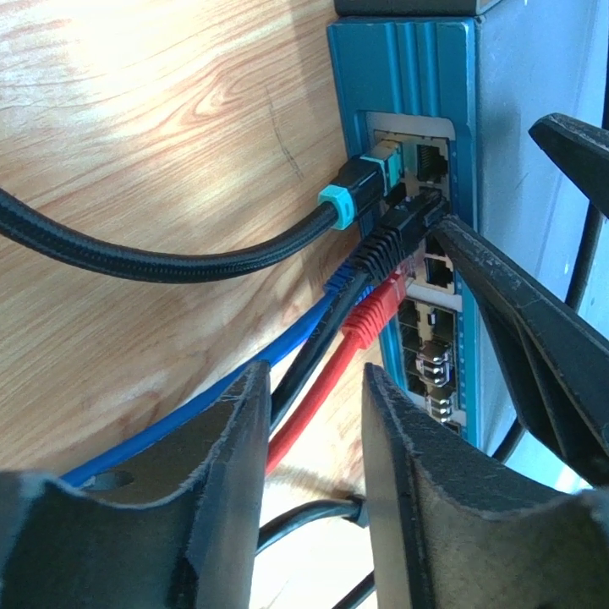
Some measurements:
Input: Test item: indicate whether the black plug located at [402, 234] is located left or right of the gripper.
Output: right
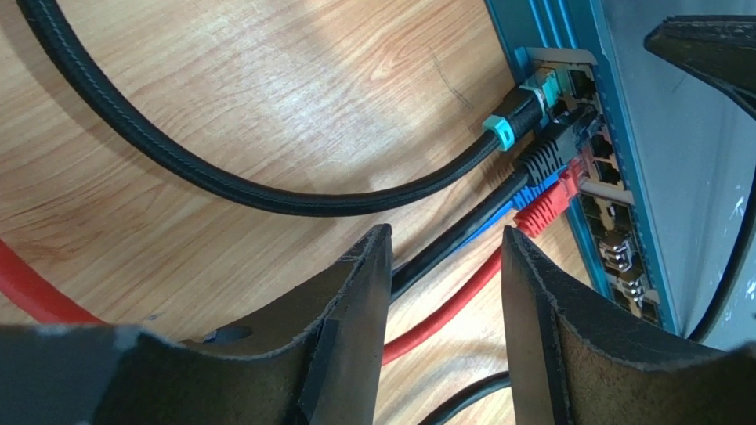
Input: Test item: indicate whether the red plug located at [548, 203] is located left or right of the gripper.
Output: right
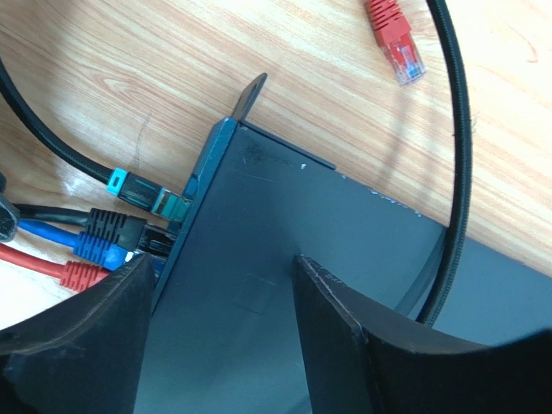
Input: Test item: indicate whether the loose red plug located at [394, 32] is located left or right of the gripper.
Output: right
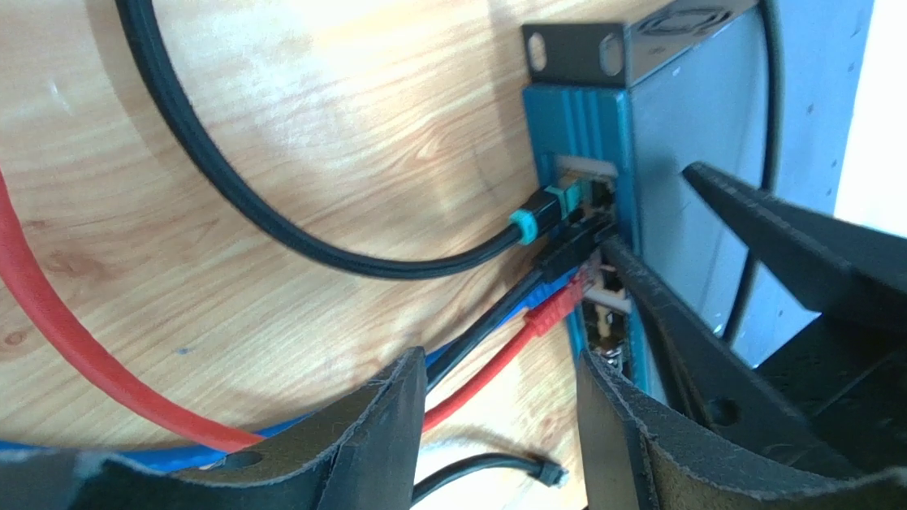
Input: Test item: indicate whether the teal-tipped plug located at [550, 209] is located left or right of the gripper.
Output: right
